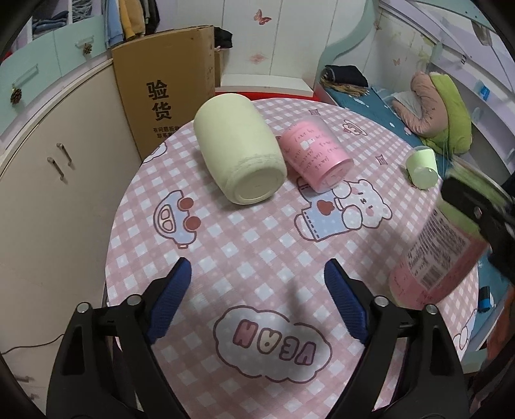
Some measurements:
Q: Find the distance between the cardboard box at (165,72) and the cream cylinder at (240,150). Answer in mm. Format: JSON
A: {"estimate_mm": 825}
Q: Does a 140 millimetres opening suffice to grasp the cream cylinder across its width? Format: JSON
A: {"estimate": true}
